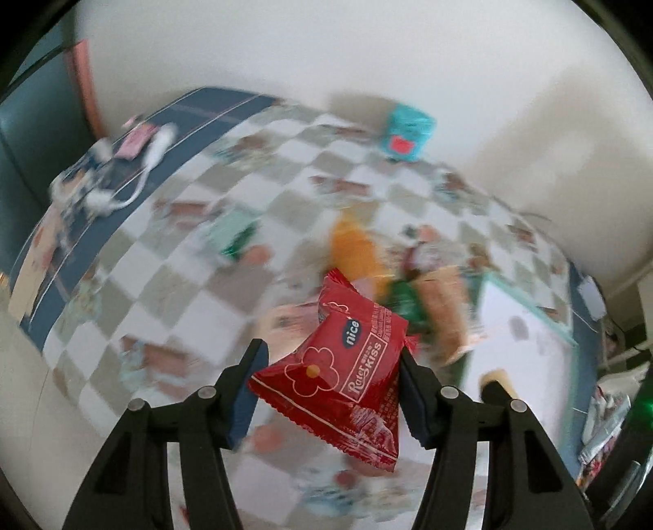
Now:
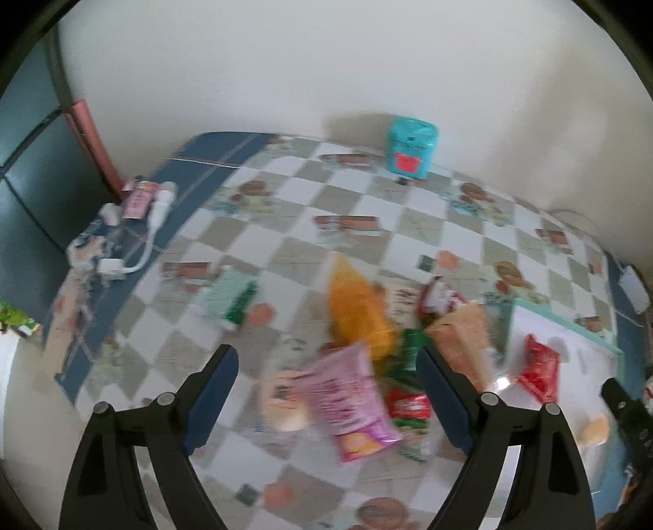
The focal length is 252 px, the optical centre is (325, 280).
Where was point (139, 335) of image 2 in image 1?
[124, 270]
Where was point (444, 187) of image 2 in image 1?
[430, 173]
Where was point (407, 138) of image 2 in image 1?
[407, 123]
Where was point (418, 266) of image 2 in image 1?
[404, 232]
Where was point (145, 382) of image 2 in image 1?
[127, 318]
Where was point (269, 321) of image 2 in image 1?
[266, 261]
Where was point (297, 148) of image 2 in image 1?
[298, 114]
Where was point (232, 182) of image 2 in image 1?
[233, 134]
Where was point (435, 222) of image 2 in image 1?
[420, 200]
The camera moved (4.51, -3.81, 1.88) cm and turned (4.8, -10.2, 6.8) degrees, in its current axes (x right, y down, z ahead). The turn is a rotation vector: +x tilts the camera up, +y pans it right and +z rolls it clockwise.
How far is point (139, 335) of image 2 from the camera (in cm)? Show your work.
Match in image 1: (124, 270)
Lens distortion: too large to triangulate
Depth by eye ≈ 26.9 cm
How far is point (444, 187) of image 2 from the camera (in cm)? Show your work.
Match in image 1: (430, 173)
Lens distortion: too large to triangulate
Depth by eye ≈ 38.5 cm
